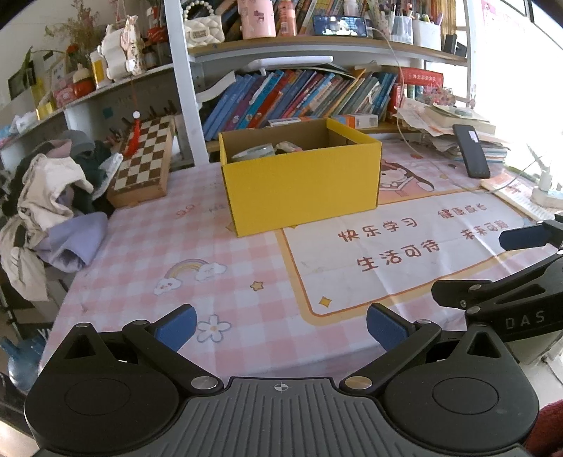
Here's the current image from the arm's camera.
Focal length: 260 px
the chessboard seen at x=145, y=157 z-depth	21.9 inches
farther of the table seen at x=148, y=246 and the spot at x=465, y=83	the spot at x=465, y=83
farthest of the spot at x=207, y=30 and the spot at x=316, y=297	the spot at x=207, y=30
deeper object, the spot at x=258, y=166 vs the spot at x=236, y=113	the spot at x=236, y=113
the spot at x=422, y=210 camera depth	16.5 inches
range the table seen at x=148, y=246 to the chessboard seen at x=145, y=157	11.2 inches
